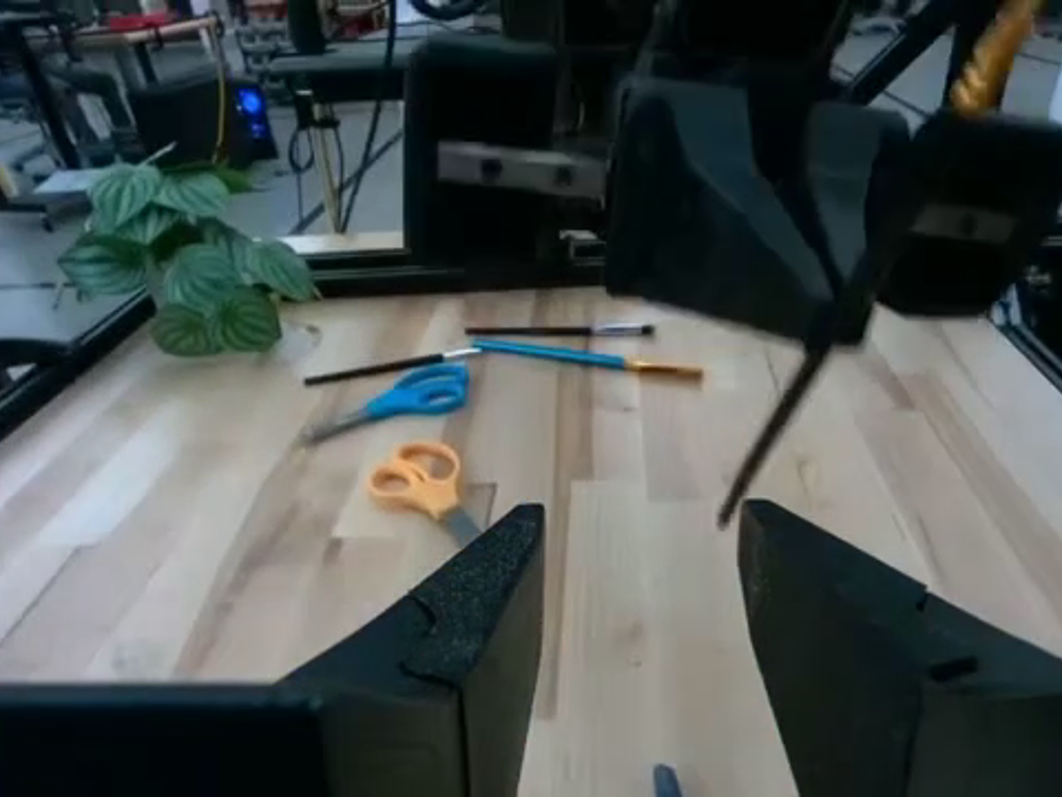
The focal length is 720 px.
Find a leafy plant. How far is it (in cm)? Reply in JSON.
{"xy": [155, 246], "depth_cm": 55.8}
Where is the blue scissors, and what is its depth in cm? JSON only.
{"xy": [430, 390], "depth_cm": 50.4}
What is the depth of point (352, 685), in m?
0.056
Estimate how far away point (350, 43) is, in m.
1.139
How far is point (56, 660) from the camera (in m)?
0.331
